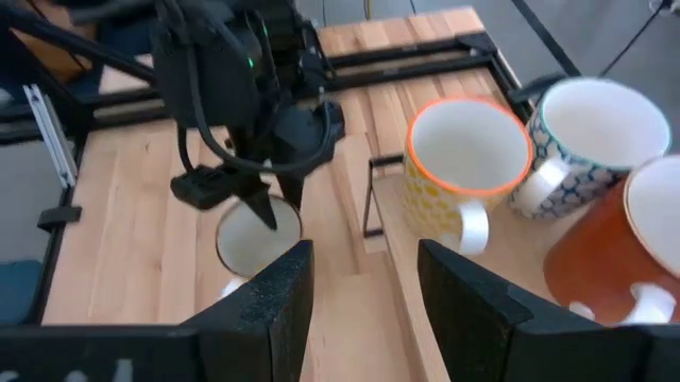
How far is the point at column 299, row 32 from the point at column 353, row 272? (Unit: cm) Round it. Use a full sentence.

distance from the point at column 299, row 32 to the point at column 353, row 272 is roughly 36 cm

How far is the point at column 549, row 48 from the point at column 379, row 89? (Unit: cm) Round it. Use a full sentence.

distance from the point at column 549, row 48 to the point at column 379, row 89 is roughly 172 cm

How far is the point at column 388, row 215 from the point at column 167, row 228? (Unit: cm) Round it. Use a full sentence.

distance from the point at column 388, row 215 to the point at column 167, row 228 is roughly 34 cm

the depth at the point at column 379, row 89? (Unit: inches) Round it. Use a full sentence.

Along the camera's viewing axis, the point at column 379, row 89 is 24 in out.

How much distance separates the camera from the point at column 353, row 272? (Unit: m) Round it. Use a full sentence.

The point at column 353, row 272 has a depth from the camera of 0.45 m.

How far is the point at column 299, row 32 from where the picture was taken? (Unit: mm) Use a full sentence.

In this image, the depth of the point at column 299, row 32 is roughly 522 mm.

